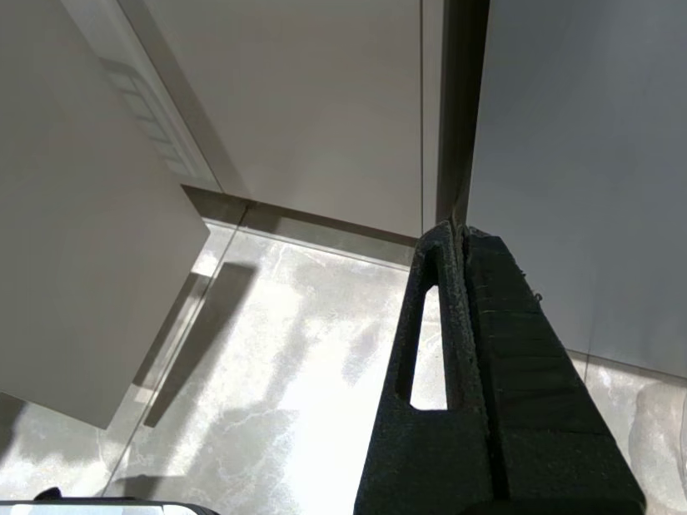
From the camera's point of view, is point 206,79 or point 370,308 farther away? point 370,308
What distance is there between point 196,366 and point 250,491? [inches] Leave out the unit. 8.0
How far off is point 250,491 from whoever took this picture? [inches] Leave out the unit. 29.5
